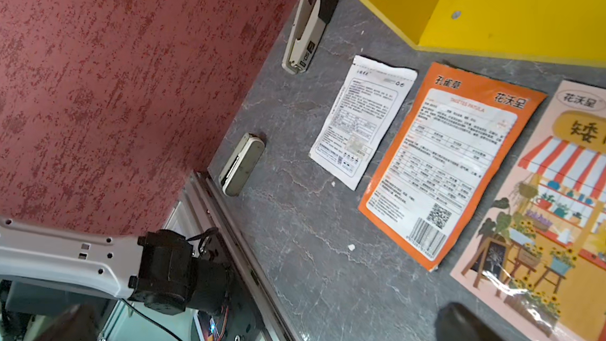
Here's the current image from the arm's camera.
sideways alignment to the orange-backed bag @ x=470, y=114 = right: 20 centimeters
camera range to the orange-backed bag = 34 centimeters
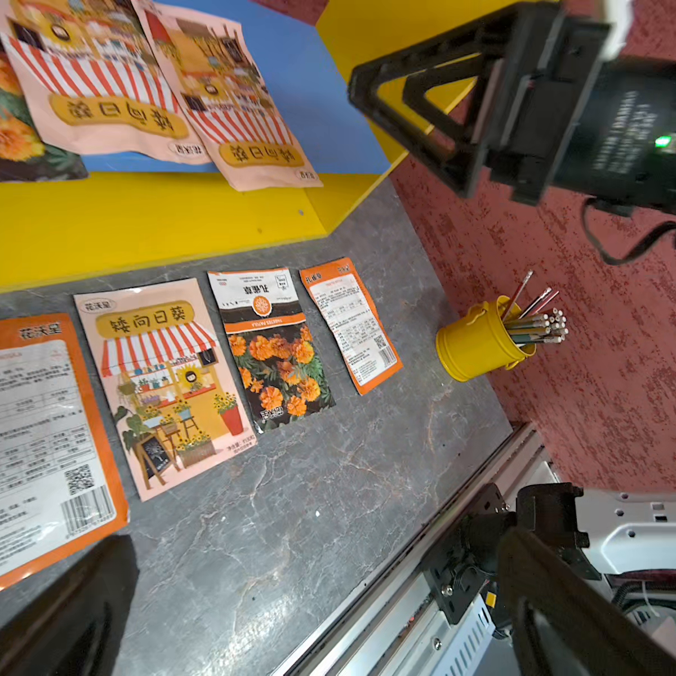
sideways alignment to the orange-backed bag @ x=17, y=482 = left: 20 centimeters
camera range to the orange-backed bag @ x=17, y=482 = 26 centimeters
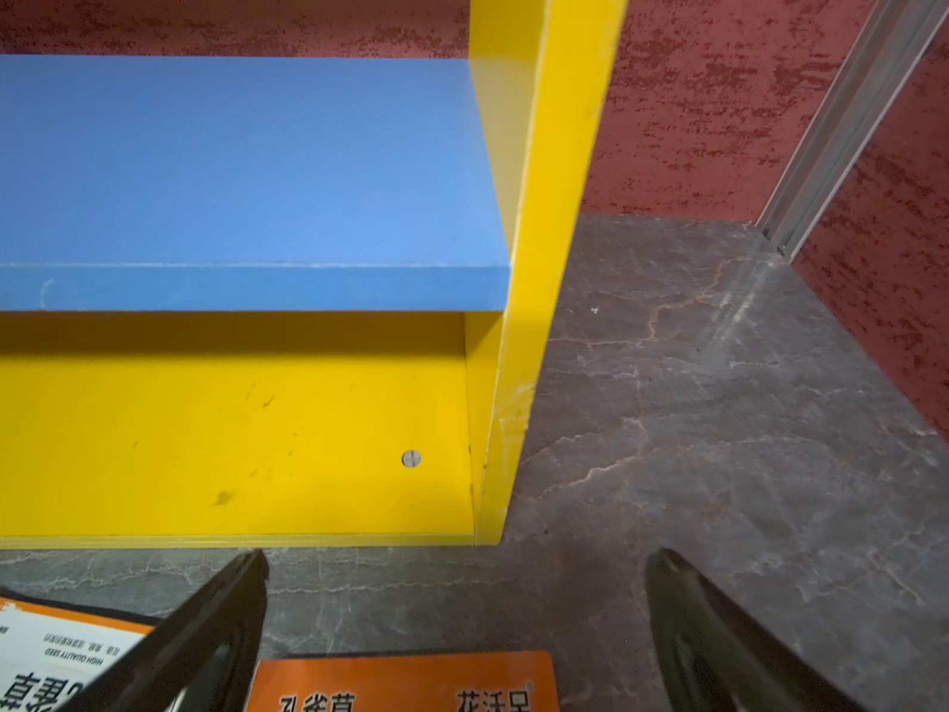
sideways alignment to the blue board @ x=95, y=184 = left: 10 centimeters
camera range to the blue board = 11 centimeters
